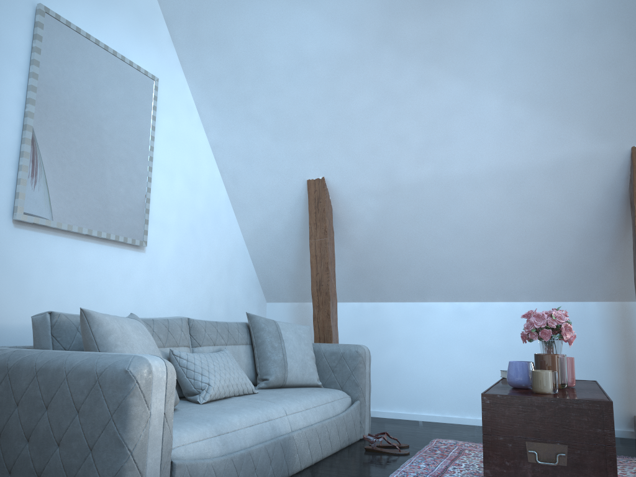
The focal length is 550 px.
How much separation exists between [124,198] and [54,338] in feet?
4.57

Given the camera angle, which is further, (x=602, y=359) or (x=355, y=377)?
(x=602, y=359)

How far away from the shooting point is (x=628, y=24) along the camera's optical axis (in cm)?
310

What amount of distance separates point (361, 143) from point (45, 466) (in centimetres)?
290

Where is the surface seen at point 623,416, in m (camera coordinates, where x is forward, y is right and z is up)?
(3.89, 2.16, -1.26)

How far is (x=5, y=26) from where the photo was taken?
280cm

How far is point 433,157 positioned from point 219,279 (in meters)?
1.94

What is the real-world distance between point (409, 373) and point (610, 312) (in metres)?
1.58

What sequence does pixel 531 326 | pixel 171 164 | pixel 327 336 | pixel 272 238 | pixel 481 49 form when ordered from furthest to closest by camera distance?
1. pixel 272 238
2. pixel 327 336
3. pixel 171 164
4. pixel 481 49
5. pixel 531 326

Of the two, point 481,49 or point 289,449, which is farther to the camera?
point 481,49

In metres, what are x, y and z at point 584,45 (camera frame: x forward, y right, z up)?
(3.22, 1.56, 1.13)

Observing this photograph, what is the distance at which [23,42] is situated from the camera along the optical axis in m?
2.90

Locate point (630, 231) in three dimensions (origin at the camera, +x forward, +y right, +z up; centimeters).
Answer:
(371, 210, 5)

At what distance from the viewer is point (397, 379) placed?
4.57m

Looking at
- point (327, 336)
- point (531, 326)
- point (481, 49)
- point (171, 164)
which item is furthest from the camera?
point (327, 336)

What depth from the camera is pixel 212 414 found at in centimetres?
238

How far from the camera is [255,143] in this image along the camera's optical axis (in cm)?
428

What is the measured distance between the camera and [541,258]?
403 centimetres

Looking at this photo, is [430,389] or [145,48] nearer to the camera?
[145,48]

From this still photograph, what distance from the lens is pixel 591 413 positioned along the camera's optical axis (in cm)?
185

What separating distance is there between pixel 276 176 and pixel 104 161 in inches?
56.3

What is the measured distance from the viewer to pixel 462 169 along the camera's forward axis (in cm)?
386

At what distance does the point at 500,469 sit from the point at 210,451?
1076mm
